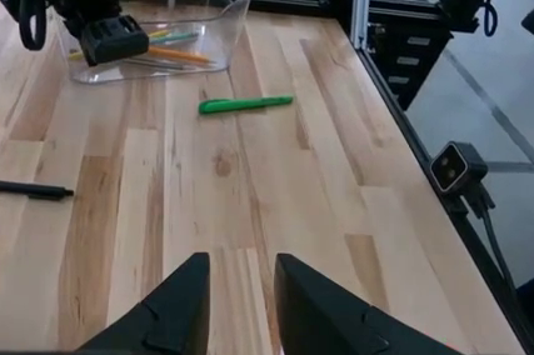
range to the black pen from gripper tips: 33.8 cm.
